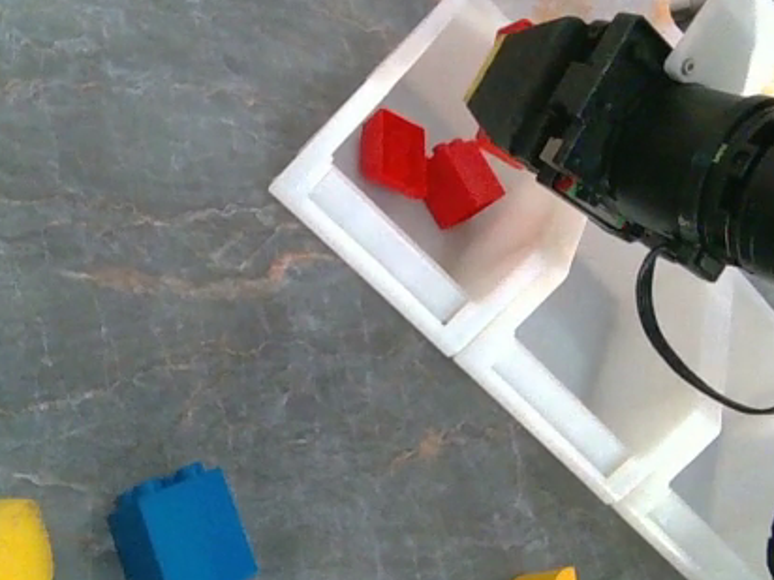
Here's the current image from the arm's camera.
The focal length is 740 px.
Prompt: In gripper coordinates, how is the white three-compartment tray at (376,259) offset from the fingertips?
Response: left by 0.013 metres, down by 0.079 metres, forward by 0.243 metres

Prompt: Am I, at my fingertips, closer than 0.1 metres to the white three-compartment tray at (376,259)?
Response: no

